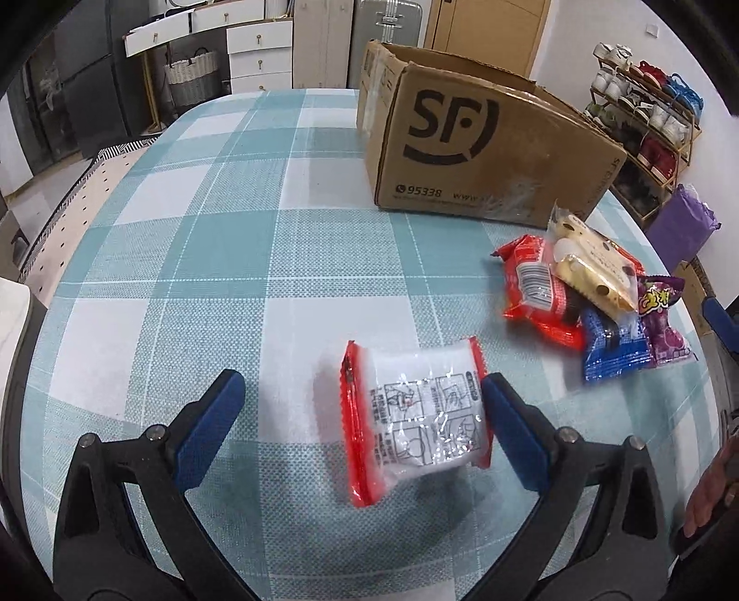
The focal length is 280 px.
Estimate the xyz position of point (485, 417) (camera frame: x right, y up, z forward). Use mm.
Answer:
(49, -50, 97)

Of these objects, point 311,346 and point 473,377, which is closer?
point 473,377

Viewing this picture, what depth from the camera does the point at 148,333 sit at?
0.12 m

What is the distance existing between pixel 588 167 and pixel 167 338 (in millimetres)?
309

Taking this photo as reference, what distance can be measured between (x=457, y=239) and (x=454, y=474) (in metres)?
0.15

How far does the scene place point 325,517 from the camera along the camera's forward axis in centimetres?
8.8

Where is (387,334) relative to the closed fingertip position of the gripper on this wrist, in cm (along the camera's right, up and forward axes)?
(1.3, 1.3, 1.1)

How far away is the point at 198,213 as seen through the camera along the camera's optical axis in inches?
7.17

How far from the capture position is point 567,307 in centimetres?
13.2

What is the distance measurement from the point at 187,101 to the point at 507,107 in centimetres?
181.3

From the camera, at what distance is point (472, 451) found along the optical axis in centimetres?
8.9

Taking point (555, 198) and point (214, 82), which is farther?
point (214, 82)

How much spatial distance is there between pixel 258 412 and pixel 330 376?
37 millimetres

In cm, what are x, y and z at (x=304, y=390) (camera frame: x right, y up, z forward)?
(-2.6, -4.5, 12.1)

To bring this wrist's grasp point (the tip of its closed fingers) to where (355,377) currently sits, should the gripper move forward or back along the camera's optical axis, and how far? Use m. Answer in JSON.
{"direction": "back", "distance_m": 0.025}

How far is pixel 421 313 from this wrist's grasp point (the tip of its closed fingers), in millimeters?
44

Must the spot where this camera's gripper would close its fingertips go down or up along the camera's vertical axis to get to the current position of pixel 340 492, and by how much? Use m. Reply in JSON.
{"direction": "down", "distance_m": 0.048}

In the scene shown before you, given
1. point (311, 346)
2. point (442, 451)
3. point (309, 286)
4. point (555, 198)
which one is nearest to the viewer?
point (442, 451)

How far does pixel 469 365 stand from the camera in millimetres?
109

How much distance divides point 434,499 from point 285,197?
0.685 ft

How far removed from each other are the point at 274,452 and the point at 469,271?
0.15m

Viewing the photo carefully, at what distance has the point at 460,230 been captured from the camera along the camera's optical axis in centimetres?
19.6

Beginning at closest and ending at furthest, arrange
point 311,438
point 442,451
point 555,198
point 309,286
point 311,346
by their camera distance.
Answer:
1. point 442,451
2. point 311,438
3. point 311,346
4. point 309,286
5. point 555,198

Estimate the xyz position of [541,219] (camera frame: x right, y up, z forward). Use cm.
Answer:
(15.4, 6.1, 20.4)

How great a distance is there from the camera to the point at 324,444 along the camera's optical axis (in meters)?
0.11

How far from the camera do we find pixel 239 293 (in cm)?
14.7

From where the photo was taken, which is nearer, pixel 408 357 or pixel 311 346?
pixel 408 357
